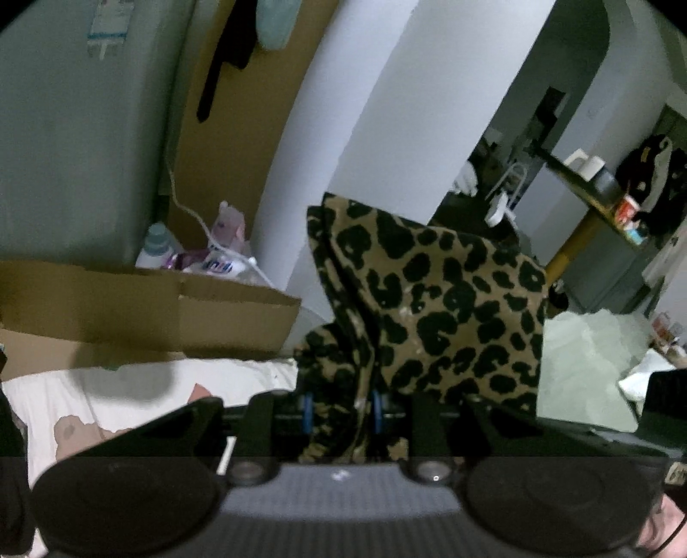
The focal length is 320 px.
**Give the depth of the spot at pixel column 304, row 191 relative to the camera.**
~52.6 cm.

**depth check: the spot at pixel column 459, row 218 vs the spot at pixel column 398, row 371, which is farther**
The spot at pixel column 459, row 218.

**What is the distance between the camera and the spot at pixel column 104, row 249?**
~47.0 cm.

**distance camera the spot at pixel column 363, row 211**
~12.2 cm.

